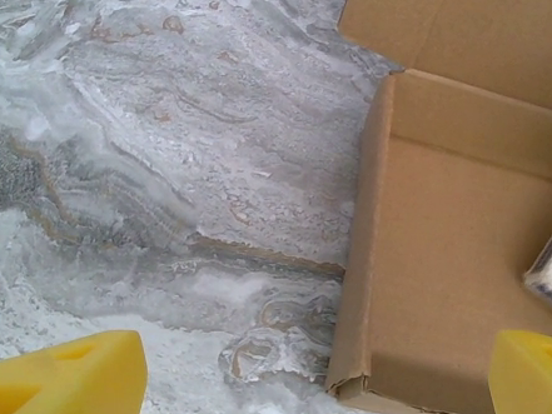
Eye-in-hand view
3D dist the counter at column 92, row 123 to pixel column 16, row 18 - 91 millimetres
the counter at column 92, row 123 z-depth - 279 millimetres
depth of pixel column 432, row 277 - 270 millimetres
